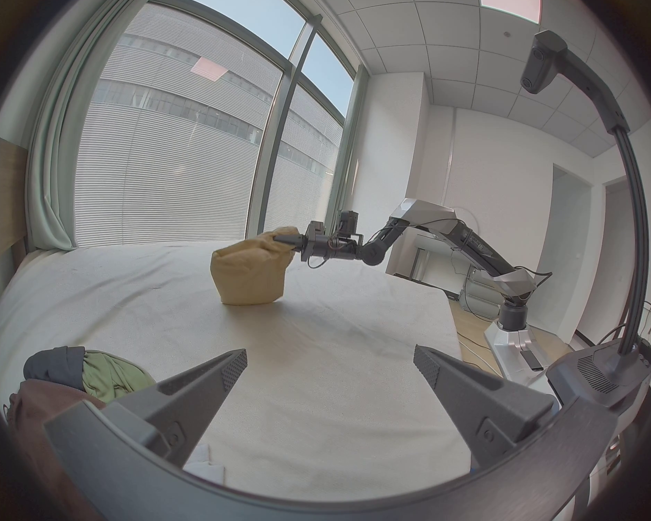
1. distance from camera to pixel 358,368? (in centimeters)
35.4
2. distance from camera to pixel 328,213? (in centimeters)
216.4
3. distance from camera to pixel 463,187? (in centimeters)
210.1
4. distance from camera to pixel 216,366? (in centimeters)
7.1
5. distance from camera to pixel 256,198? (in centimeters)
143.0
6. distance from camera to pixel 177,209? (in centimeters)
96.1
